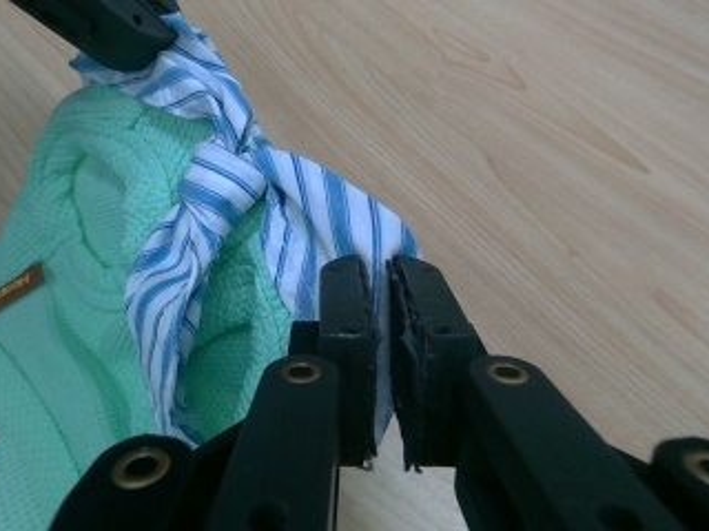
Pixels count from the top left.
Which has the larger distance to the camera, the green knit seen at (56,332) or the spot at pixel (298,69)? spot at pixel (298,69)
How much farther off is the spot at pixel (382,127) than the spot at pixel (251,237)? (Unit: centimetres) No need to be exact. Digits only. 13
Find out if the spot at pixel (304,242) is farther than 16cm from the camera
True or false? False
